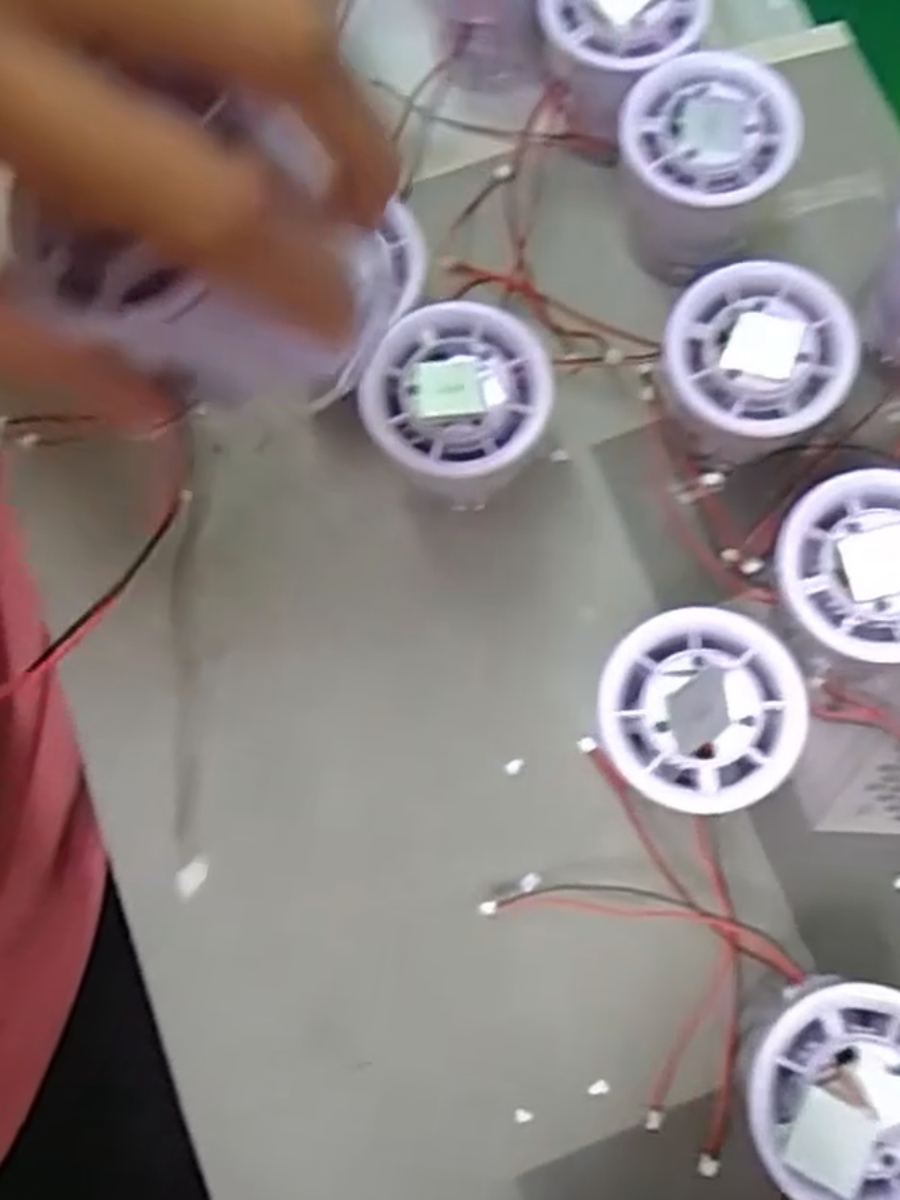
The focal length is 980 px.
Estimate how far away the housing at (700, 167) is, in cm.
35.0
